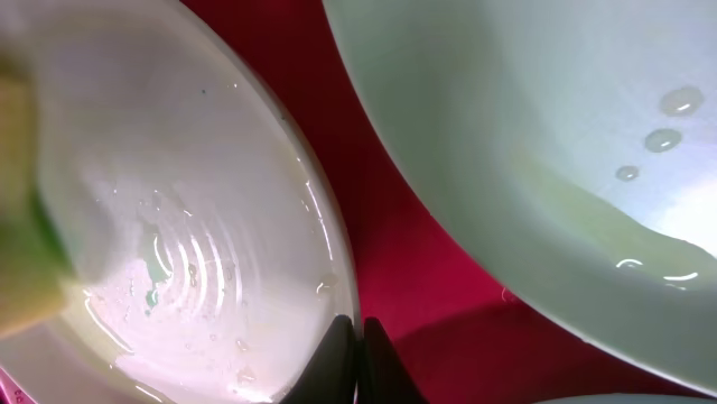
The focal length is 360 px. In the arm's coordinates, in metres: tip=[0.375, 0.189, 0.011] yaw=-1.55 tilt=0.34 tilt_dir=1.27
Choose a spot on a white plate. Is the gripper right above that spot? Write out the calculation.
White plate: pixel (193, 212)
Spot straight below the gripper: (374, 296)
Offset right in the picture ≈ -0.060 m
Offset up in the picture ≈ 0.022 m
Picture right, in the arm's axes = (cos(yaw), sin(yaw)) = (cos(-1.55), sin(-1.55)) = (0.021, -1.000)
Picture up, in the arm's axes = (-sin(yaw), cos(yaw)) = (1.000, 0.021)
Move = offset right · picture right + offset up · picture up = -0.060 · (0.021, -1.000) + 0.022 · (1.000, 0.021) = (0.021, 0.060) m
Goal = tip + move = (0.375, 0.189) + (0.021, 0.060) = (0.396, 0.249) m
Length of the move = √(0.021² + 0.060²) = 0.064 m
Lined up (within 0.02 m)? 0.064 ≥ 0.02, so no
